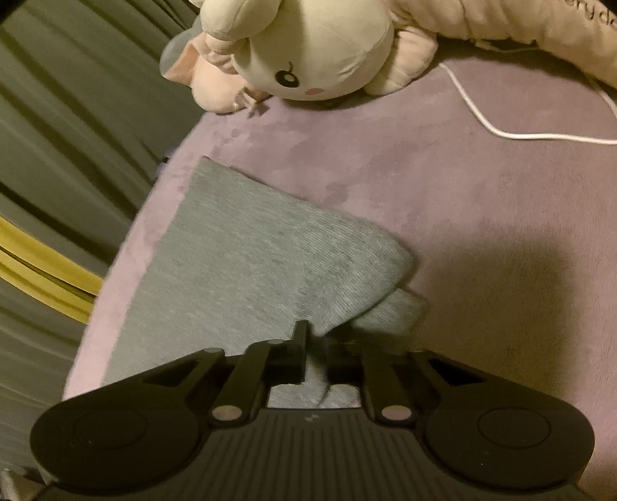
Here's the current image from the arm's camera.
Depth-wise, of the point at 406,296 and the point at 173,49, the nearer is the point at 406,296.
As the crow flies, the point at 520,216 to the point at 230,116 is 40 centimetres.
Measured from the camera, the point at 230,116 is 39 centimetres away.
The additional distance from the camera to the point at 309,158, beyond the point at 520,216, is 11 centimetres.
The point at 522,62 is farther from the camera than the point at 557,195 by 4 centimetres.
